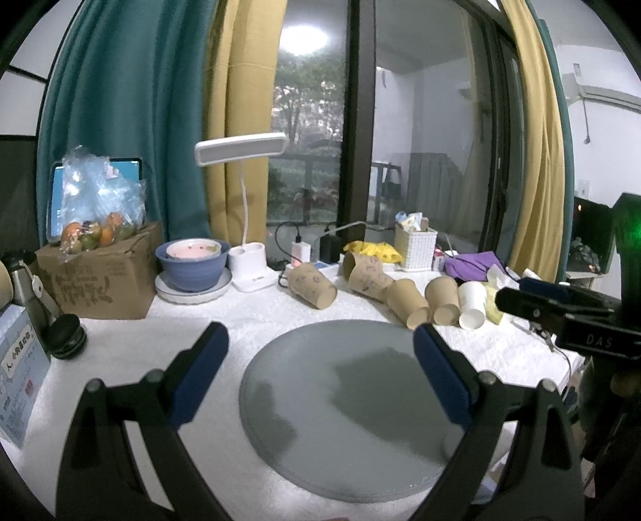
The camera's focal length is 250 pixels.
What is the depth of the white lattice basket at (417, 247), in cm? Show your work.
Real size ≈ 10.9 cm
Edge pixels: (411, 270), (416, 231)
Size in the image = √((416 - 411)² + (270 - 231)²) = 39 px
Distance from the camera = focal length × real size / size in the image = 250 × 10.9 / 39 = 69.9 cm
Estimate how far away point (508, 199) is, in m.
0.94
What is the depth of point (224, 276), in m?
0.52
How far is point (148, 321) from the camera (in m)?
0.35
